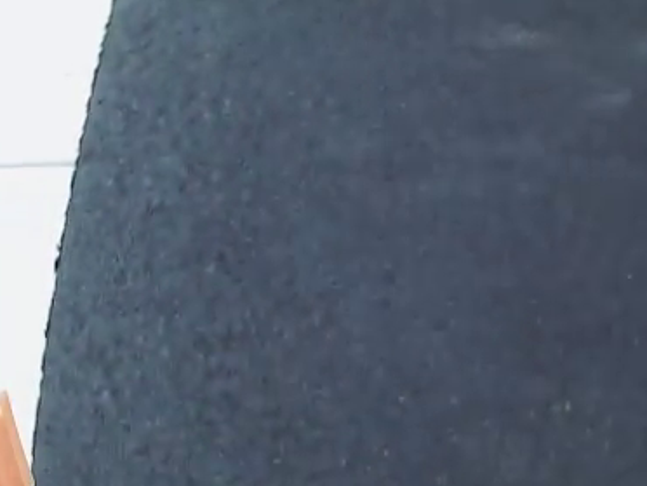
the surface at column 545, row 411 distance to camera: 0.327 m.
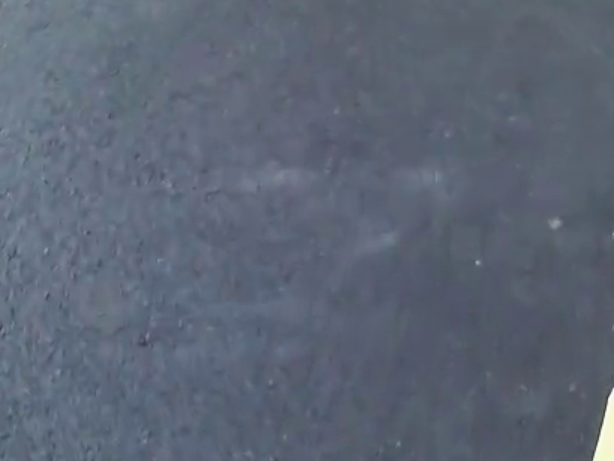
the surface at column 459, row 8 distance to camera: 0.354 m.
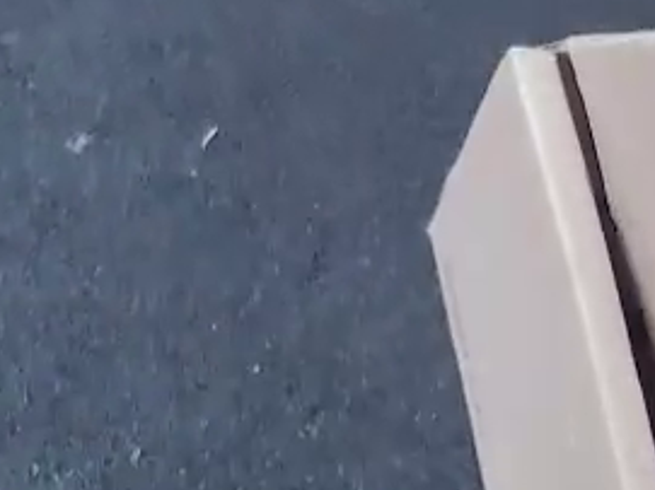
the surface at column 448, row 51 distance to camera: 0.273 m.
